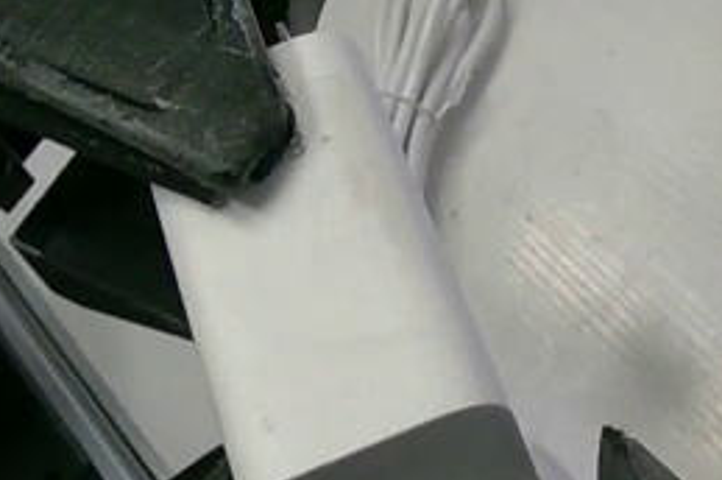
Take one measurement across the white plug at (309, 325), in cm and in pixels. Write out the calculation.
True size ≈ 3.0 cm
Endpoints: (207, 368), (450, 267)
Size in pixels = sqrt((450 - 207)^2 + (368 - 267)^2) = 263 px
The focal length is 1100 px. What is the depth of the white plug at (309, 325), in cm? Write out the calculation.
Distance from the camera = focal length * true size / size in pixels = 1100 * 3.0 / 263 = 12.5 cm
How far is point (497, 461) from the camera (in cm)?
12.9
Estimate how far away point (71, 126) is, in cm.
13.1
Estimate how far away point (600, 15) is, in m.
0.486
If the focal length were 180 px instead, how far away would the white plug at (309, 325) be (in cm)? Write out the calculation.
Distance from the camera = focal length * true size / size in pixels = 180 * 3.0 / 263 = 2.1 cm
